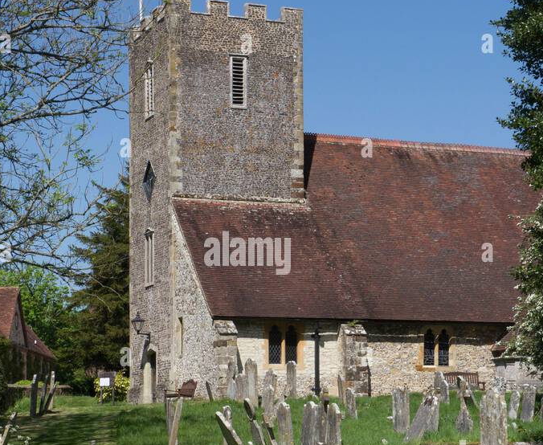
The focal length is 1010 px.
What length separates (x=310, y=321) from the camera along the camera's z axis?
1241 inches

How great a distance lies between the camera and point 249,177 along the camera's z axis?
114 feet

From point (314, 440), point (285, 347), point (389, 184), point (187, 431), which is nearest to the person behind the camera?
point (314, 440)

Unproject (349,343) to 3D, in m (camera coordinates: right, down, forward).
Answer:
(2.41, 3.76, 31.16)

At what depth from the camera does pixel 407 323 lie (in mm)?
32593

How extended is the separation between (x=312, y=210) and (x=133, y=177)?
287 inches

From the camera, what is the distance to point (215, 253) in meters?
32.2

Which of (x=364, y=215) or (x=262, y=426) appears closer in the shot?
(x=262, y=426)

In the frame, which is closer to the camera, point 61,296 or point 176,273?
point 176,273

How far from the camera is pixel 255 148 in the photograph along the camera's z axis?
1378 inches

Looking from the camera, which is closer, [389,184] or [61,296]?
[389,184]

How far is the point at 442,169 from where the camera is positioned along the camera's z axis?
38705mm

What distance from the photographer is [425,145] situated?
130 ft

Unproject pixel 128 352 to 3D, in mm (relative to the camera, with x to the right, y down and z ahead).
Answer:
(-5225, 4747, 36553)

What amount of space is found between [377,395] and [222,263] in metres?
6.49

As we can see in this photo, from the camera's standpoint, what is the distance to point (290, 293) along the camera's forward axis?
3158cm

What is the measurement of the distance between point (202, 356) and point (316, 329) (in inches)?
145

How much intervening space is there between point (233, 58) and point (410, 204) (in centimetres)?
820

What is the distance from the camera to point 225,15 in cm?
3526

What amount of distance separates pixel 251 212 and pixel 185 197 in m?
2.28

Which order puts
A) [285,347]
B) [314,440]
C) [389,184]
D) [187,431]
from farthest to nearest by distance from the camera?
[389,184] → [285,347] → [187,431] → [314,440]

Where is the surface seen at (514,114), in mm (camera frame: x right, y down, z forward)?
(3308, -1464, 13934)

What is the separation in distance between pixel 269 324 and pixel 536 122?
18791 mm
